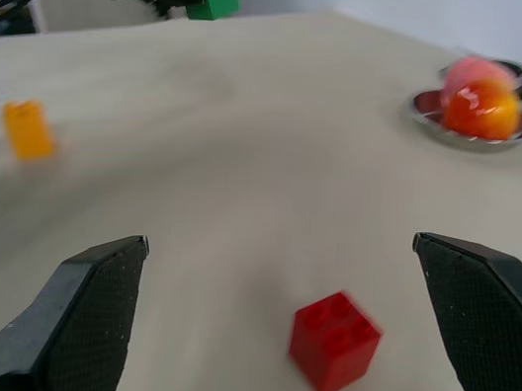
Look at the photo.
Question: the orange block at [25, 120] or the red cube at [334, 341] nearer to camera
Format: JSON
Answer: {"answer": "red cube"}

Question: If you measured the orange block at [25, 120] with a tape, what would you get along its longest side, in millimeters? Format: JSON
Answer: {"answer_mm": 46}

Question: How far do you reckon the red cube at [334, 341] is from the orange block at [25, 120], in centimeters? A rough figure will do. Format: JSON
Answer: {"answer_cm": 31}

